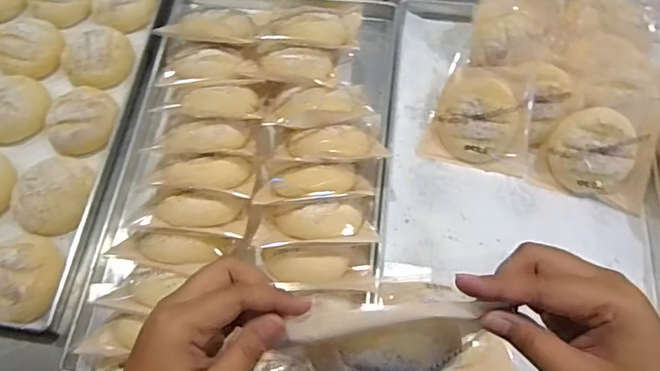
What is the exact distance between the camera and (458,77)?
715 mm

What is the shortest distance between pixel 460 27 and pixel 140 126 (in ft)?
1.54

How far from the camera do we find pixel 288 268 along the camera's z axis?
1.928 ft

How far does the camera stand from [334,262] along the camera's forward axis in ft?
1.92

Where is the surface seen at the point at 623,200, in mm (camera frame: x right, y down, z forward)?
(357, 18, 664)

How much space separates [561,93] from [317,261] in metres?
0.36

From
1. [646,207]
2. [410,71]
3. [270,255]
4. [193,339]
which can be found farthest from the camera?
[410,71]

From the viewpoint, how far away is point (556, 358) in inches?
10.61

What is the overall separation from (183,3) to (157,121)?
0.21m

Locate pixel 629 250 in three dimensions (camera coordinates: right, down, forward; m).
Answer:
(0.353, 0.077, 0.643)

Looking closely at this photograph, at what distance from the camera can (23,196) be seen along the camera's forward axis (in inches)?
24.77

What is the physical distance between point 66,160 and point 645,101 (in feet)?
2.33

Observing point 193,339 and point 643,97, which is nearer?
point 193,339

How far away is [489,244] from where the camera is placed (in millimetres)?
640

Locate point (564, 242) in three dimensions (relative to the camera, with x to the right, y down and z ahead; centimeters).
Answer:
(28.4, 7.0, 65.8)

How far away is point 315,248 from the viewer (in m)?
0.58

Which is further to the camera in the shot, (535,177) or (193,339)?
(535,177)

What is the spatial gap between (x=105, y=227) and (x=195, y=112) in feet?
0.59

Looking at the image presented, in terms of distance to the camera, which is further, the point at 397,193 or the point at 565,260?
the point at 397,193

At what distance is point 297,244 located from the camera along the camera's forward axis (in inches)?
22.84

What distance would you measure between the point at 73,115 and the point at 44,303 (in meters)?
0.24

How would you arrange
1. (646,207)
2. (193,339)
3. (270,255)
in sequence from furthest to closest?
1. (646,207)
2. (270,255)
3. (193,339)

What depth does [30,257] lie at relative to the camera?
1.971 feet
